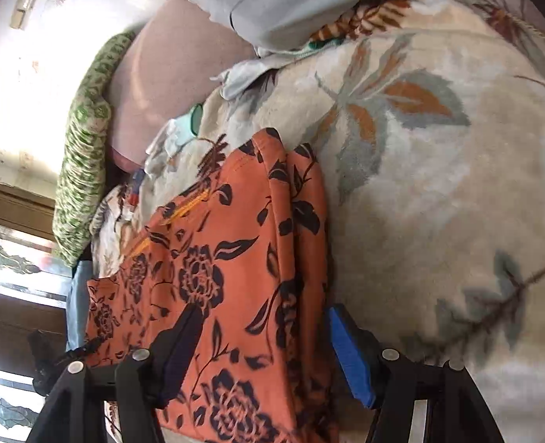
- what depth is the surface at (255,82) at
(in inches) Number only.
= 10.8
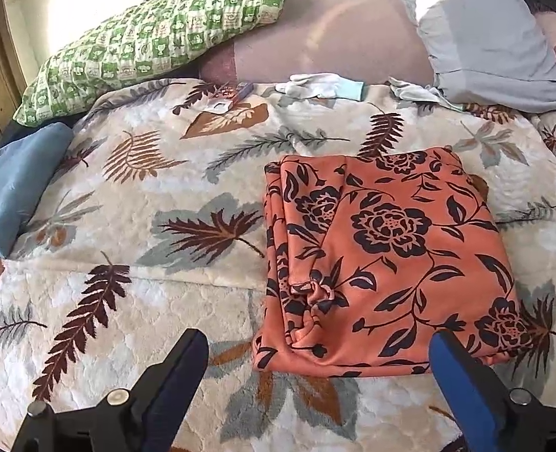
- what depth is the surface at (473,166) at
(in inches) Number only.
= 16.6
